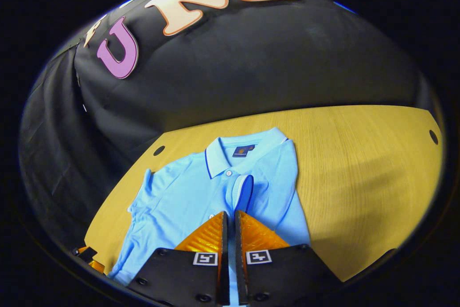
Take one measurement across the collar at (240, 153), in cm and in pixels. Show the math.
Real size ~ 13.3 cm
Edge pixels: (205, 160), (271, 148)
Apparent size = sqrt((271 - 205)**2 + (160 - 148)**2) = 67 px
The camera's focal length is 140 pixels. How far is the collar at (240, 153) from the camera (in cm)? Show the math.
Depth = focal length * real size / apparent size = 140 * 13.3 / 67 = 27.8 cm
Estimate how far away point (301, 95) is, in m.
0.28
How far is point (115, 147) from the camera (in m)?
0.60
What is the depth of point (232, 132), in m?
0.35
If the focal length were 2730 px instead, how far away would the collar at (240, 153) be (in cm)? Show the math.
Depth = focal length * real size / apparent size = 2730 * 13.3 / 67 = 541.9 cm
